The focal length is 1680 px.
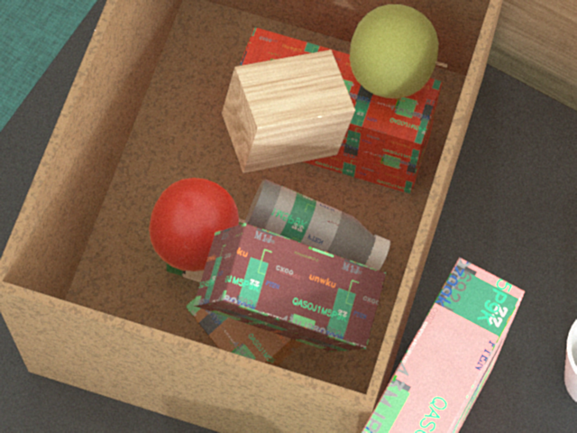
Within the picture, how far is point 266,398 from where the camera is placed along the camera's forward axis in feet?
4.259

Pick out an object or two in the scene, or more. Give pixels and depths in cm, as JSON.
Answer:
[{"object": "bottle", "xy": [315, 225], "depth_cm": 141.6}]

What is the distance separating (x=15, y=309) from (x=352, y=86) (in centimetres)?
36.4

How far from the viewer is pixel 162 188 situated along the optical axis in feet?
5.007

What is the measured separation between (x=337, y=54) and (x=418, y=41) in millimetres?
102

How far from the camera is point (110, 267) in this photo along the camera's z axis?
1.498 metres

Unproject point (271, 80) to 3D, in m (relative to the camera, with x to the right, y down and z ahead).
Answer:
(-0.014, -0.110, 1.368)

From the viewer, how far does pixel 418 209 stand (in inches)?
59.87

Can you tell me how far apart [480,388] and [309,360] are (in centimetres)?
15.2

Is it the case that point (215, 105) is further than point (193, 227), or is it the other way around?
point (215, 105)

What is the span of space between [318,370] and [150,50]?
32.7 centimetres

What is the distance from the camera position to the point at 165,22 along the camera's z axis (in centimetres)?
155.3

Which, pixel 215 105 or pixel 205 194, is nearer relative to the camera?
pixel 205 194

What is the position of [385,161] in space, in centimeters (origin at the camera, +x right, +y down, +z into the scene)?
(8.5, -4.9, 148.2)

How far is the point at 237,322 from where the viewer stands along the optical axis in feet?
4.593

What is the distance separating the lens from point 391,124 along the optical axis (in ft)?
4.741

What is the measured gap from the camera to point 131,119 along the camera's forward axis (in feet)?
5.028
